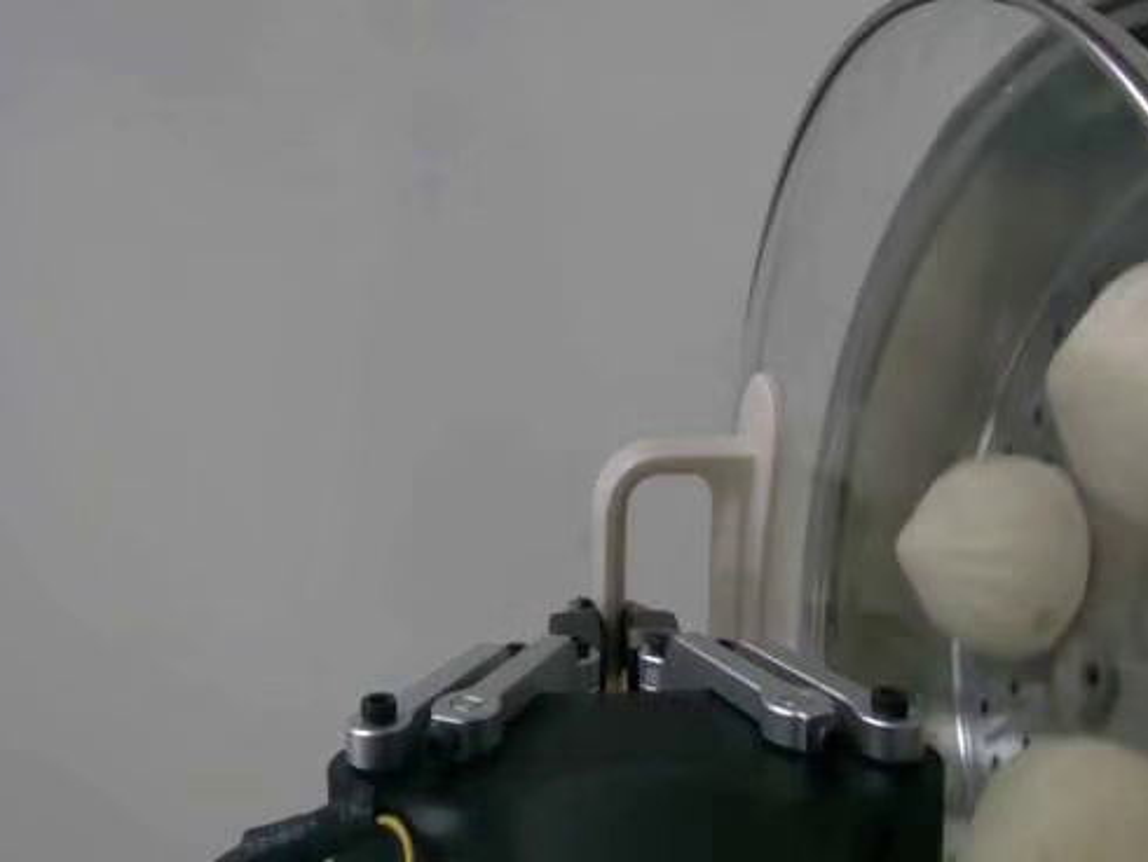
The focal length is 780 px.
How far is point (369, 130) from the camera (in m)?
0.53
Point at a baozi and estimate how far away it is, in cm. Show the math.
Position in the image: (996, 556)
Endpoints: (949, 636), (1056, 468)
Size in the image = √((1056 − 949)² + (636 − 468)²) = 199 px
Physical size ≈ 7.2 cm
Distance = focal length × physical size / size in the image = 780 × 7.2 / 199 = 28.2 cm
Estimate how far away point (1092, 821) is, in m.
0.18
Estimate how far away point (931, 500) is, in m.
0.31
